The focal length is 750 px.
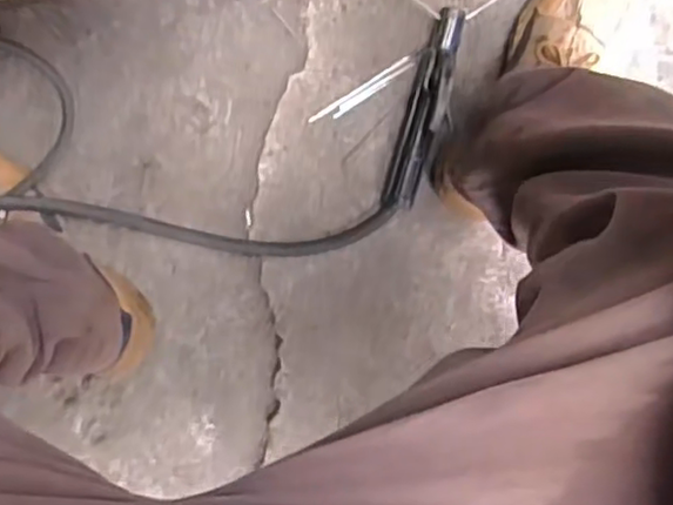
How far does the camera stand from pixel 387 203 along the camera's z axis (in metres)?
0.759

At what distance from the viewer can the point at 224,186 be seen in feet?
2.496

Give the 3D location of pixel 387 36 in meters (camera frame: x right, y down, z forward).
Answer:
(0.050, -0.216, 0.744)

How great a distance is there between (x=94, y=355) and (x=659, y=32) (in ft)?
2.050

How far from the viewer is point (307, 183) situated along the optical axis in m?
0.764

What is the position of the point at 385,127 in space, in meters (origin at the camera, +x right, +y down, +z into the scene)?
(0.049, -0.127, 0.757)

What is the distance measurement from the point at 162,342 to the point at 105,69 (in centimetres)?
28.5

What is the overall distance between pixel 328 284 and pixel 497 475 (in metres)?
0.470

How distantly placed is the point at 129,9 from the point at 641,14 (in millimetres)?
514

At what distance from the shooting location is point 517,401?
31.5cm

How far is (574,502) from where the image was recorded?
1.026 ft

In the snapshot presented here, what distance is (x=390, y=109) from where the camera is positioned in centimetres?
75.3

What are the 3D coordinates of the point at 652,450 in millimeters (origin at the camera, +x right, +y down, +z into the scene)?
(122, 76, 306)

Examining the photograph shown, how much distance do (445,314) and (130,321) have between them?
0.318 metres

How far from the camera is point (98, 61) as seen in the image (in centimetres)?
73.7

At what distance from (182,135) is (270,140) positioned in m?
0.090

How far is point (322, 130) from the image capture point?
756mm

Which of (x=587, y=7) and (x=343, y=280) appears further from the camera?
(x=343, y=280)

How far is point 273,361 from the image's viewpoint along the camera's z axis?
0.792m
